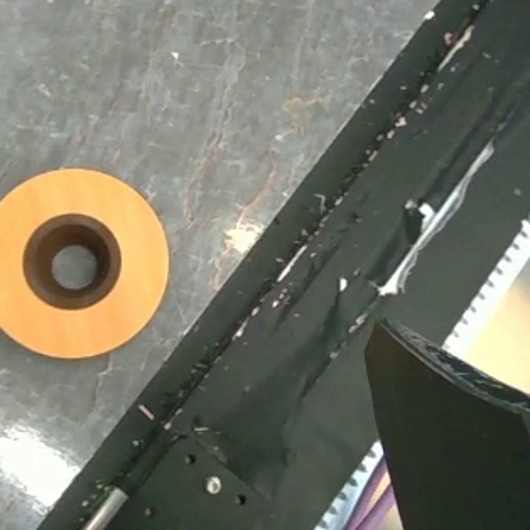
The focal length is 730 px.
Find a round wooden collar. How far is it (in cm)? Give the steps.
Position in the image: (73, 208)
Edge pixels: (72, 169), (72, 358)
Size in pixels = 358 - 169 = 189 px
Actual size ≈ 12.0 cm
Distance = focal length · actual size / size in pixels = 730 · 12.0 / 189 = 46.3 cm
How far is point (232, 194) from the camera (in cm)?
49.9
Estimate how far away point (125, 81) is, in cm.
50.9
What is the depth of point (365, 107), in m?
0.52
